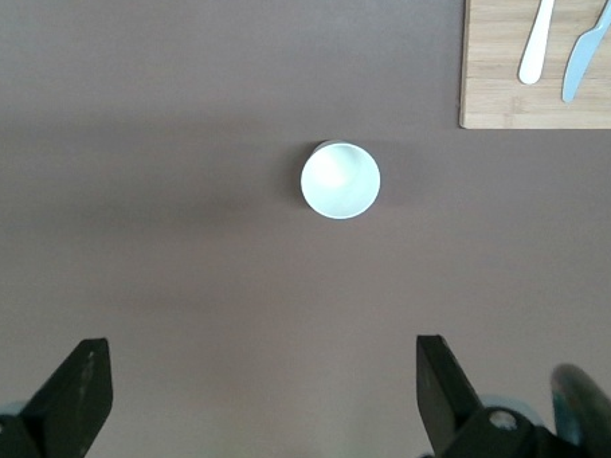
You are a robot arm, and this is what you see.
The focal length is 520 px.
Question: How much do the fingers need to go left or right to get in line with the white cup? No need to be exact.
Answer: 6 cm to the right

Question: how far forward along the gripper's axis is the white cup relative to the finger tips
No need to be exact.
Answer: 41 cm

